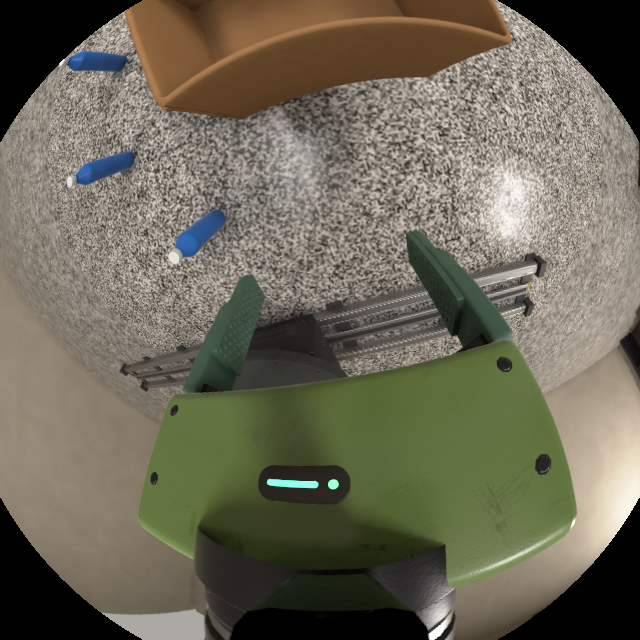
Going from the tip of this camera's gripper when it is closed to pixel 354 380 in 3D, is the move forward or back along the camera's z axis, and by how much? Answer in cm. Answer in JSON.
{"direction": "back", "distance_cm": 9.3}

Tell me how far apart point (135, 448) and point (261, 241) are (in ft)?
9.999

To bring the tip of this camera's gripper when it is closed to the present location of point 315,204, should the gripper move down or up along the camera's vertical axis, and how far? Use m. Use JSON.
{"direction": "up", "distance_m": 0.271}

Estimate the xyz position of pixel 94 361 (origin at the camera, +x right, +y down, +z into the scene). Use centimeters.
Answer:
(-212.7, 39.1, 127.0)

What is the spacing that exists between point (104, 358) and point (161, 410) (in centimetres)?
93.5

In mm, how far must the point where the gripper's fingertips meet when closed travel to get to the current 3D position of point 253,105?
232

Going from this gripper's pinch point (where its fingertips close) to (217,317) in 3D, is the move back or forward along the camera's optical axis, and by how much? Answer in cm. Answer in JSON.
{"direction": "back", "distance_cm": 2.5}

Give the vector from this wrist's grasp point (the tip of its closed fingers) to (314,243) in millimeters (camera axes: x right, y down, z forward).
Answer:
(-22, -186, 472)

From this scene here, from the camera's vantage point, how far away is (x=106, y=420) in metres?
1.508

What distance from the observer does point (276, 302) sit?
773 millimetres

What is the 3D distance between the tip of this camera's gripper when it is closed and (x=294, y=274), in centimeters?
56.6

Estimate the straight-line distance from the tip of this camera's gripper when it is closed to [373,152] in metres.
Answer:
0.489

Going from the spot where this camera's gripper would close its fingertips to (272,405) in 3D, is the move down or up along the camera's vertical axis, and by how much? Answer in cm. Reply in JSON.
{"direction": "down", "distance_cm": 5.6}

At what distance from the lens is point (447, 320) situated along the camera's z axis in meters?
0.087

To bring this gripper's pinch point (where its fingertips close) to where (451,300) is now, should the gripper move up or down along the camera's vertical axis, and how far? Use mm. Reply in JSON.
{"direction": "down", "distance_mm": 28}

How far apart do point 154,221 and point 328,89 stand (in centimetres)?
64.2

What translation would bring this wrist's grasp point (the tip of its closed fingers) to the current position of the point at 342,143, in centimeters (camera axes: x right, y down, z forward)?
(4.8, -39.2, 27.1)

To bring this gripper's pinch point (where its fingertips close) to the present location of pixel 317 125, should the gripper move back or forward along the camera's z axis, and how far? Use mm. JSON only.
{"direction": "forward", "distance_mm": 239}

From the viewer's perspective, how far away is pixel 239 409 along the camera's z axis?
0.052m

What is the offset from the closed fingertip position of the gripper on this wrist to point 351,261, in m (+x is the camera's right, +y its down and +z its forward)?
(0.090, -0.143, 0.511)
